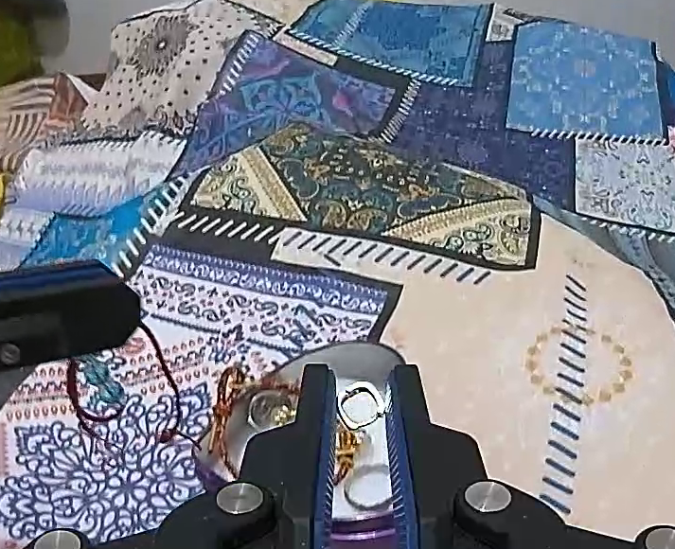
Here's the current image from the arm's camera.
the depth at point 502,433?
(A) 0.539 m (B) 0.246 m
(B)
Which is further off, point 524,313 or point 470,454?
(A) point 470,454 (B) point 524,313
(B)
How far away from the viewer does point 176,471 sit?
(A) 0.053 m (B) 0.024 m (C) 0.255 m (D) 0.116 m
(C)
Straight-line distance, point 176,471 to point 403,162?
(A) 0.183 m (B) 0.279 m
(B)
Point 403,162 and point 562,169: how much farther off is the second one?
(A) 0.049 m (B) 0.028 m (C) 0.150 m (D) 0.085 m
(C)
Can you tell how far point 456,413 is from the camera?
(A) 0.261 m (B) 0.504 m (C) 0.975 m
(A)
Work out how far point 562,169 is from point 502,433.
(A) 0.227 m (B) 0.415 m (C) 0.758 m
(B)
